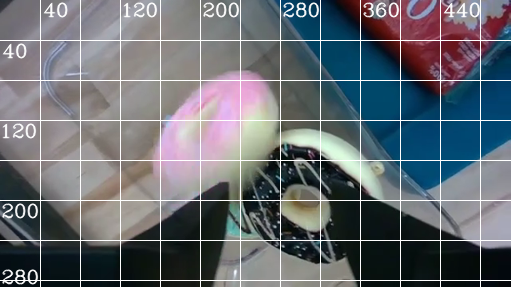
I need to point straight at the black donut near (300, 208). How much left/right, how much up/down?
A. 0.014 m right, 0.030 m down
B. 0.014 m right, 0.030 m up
A
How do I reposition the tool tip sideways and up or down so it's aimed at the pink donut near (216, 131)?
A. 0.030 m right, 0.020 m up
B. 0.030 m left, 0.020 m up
B
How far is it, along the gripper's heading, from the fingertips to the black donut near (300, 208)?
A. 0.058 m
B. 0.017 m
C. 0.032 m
C
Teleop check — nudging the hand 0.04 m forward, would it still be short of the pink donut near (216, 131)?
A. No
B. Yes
A
